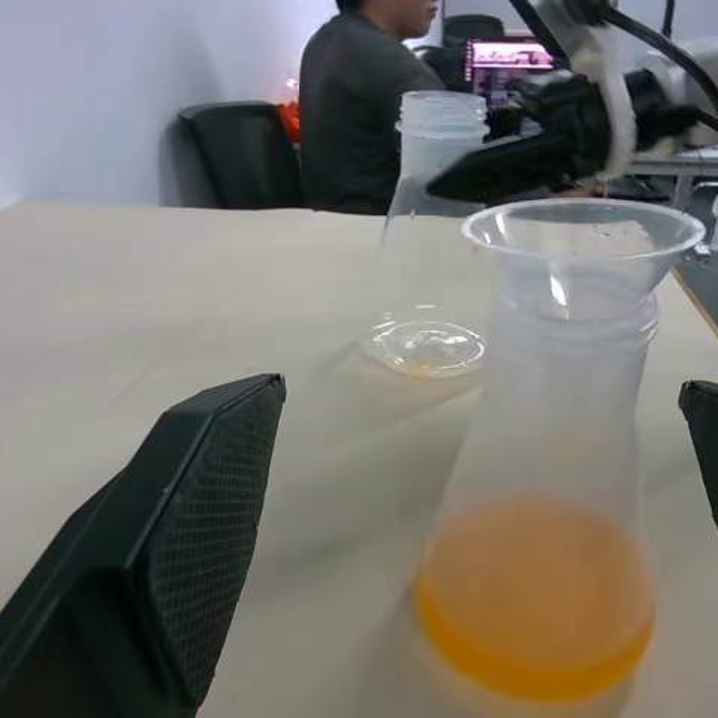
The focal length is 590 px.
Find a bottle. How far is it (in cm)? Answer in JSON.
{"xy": [424, 335], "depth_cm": 38.2}
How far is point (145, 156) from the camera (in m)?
0.899
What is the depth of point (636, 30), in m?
0.273
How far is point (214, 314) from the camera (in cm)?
44.5
